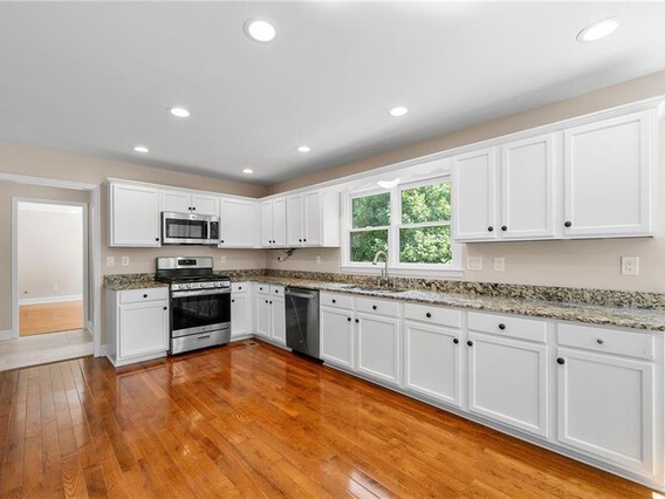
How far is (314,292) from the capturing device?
3701 millimetres

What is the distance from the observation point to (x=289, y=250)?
514 centimetres

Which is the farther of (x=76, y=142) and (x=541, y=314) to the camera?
(x=76, y=142)

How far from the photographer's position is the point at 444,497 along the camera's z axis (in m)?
1.69

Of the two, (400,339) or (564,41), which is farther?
(400,339)

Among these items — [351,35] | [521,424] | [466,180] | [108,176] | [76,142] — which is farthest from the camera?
[108,176]

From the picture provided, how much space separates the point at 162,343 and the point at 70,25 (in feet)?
11.0

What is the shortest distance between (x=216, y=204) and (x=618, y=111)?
449 cm

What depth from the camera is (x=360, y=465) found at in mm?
1926

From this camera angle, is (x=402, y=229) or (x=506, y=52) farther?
(x=402, y=229)

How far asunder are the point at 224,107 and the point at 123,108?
855mm

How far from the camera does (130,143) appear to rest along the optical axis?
345 cm

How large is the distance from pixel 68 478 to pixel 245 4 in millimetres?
2790

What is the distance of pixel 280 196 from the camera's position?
4.75m

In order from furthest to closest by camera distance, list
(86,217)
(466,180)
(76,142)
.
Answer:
1. (86,217)
2. (76,142)
3. (466,180)

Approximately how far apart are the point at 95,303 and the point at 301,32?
13.3 feet

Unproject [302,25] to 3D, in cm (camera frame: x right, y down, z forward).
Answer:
(-16, -120, 167)

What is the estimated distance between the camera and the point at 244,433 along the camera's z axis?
7.38ft

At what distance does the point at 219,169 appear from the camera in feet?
15.0

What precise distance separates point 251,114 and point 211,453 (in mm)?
2659

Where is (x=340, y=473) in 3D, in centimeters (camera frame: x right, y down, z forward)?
(4, 133, 186)

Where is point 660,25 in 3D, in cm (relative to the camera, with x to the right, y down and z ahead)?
(179, -123, 175)

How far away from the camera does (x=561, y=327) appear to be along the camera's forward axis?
2027 mm
